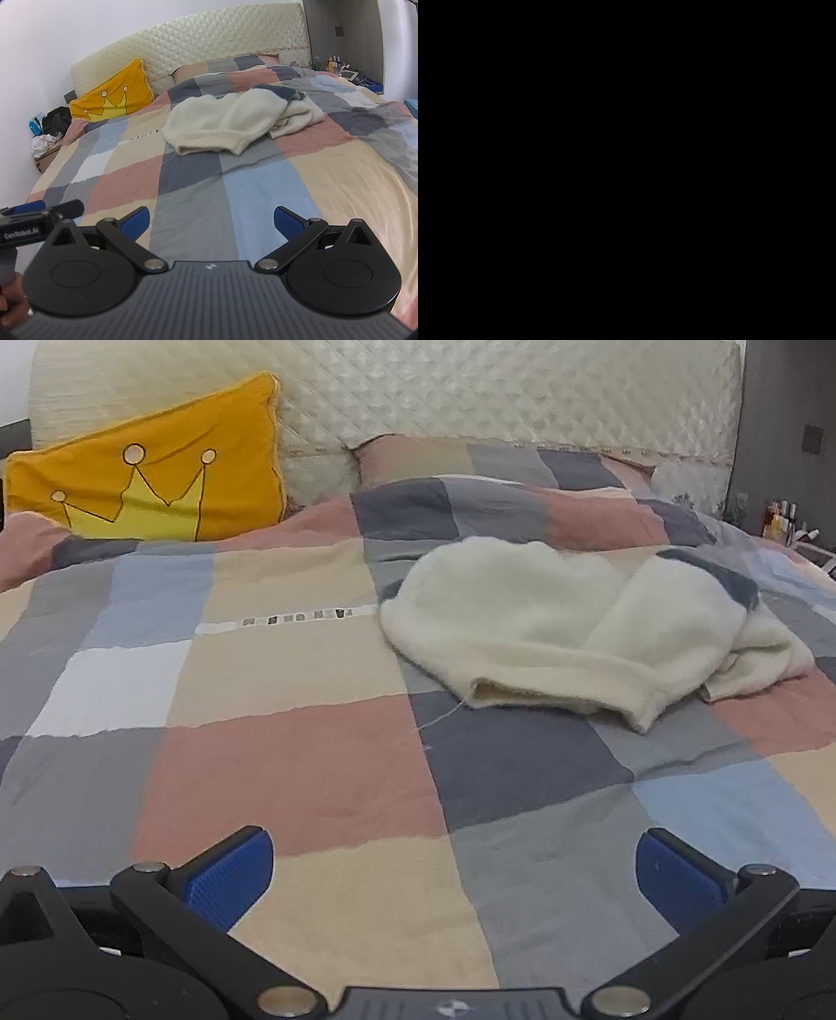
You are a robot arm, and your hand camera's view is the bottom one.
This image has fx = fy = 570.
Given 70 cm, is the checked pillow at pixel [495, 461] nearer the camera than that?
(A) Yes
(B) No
(B) No
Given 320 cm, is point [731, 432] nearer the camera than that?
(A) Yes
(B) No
(A) Yes
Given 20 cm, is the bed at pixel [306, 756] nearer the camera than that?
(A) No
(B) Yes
(A) No
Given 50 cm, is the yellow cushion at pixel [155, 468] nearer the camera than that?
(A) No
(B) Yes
(A) No
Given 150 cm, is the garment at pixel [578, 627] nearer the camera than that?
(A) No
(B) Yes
(B) Yes
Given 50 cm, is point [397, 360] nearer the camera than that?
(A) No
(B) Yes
(A) No
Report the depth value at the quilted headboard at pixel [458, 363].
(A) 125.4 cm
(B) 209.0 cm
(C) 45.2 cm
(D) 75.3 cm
(A) 125.4 cm
